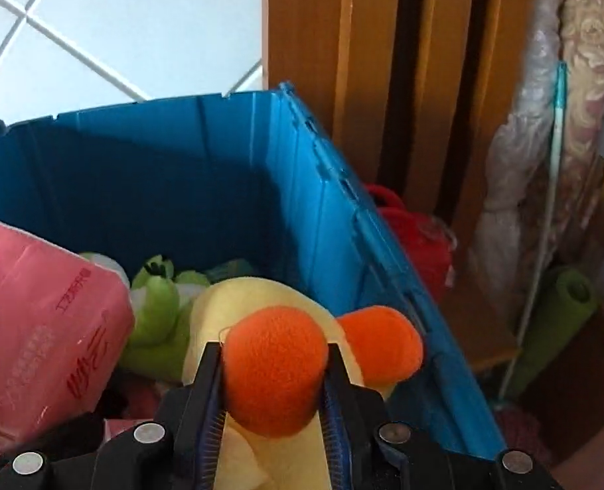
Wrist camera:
**Question:** nearer the camera? pixel x=335, y=73 or pixel x=300, y=239
a: pixel x=300, y=239 b: pixel x=335, y=73
**Answer:** a

**Question:** Farther one, pixel x=461, y=247 or pixel x=269, y=38?
a: pixel x=269, y=38 b: pixel x=461, y=247
**Answer:** b

**Question:** What distance is pixel x=314, y=24 from the camera at?
a: 58.9 cm b: 39.7 cm c: 87.2 cm
**Answer:** a

**Question:** Give the depth of pixel x=396, y=108 relative to the camera.
a: 70.0 cm b: 102.8 cm c: 47.7 cm
**Answer:** a

**Question:** Pixel x=335, y=73 from pixel x=478, y=8, distance?
a: 31.2 cm b: 60.1 cm
**Answer:** a

**Question:** Report the depth value at pixel x=478, y=8.
a: 134.0 cm b: 61.3 cm
**Answer:** b

